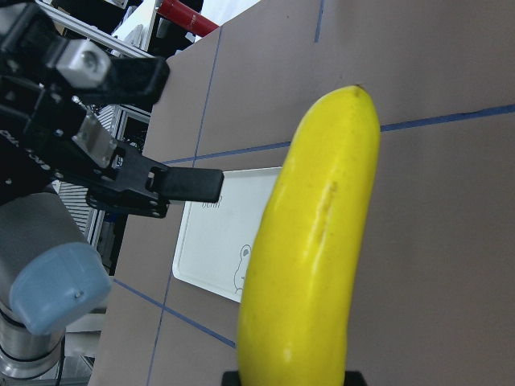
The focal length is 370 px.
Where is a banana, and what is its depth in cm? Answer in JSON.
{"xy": [299, 279], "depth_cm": 12.7}
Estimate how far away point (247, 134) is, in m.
0.84
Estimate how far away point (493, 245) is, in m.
0.41
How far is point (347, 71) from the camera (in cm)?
65.1
